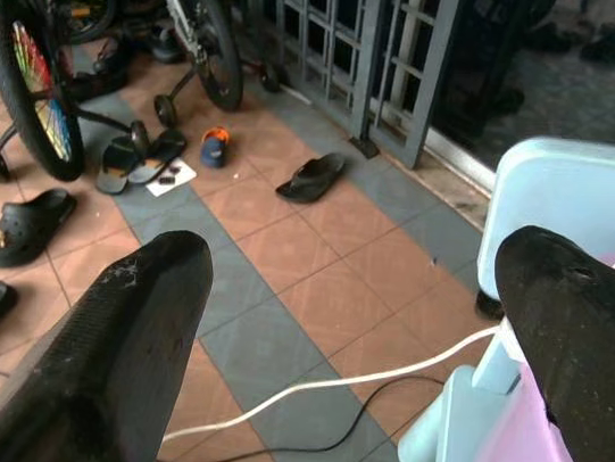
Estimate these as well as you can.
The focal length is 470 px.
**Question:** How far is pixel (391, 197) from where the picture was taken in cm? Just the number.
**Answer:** 122

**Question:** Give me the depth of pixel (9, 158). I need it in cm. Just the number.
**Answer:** 127

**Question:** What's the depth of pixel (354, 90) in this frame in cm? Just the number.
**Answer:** 128

